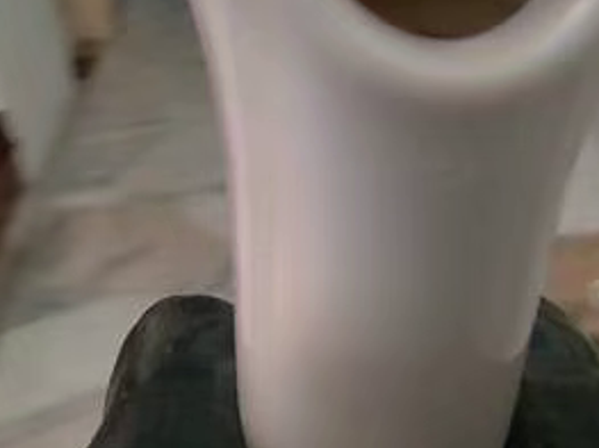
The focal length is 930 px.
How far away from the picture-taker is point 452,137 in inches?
2.78

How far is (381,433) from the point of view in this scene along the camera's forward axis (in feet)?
0.203

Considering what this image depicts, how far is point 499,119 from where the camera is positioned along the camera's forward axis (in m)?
0.072

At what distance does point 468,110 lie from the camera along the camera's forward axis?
71 mm

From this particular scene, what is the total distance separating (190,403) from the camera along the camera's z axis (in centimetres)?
7.1

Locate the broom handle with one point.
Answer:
(386,214)

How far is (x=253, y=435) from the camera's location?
0.212 ft
